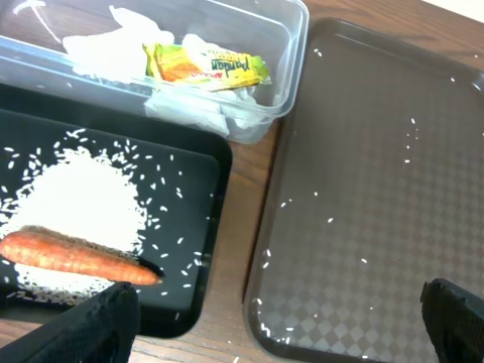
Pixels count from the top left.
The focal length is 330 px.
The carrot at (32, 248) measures 2 centimeters across.
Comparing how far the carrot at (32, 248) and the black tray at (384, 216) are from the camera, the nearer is the carrot.
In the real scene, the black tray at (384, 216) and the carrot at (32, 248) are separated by 35 centimeters, point to point.
